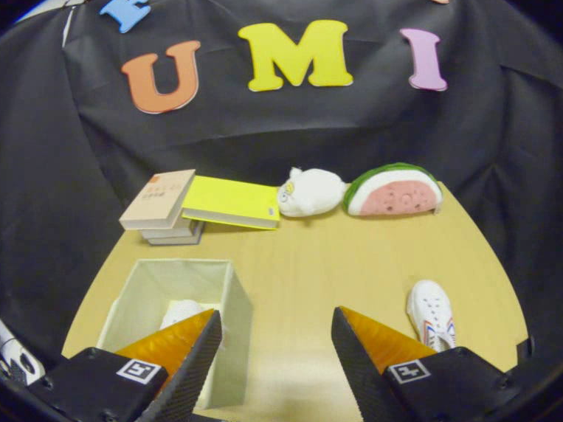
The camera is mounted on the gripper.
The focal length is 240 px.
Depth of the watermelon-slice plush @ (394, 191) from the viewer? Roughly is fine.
0.58m.
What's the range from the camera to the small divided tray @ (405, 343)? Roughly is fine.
This photo doesn't show any small divided tray.
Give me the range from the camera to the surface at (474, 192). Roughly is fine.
0.85m.
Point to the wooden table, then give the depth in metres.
(309, 269), 0.51m
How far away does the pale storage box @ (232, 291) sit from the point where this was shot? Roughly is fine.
0.33m.
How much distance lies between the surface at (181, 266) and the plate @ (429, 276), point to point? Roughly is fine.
There isn't a plate in this view.
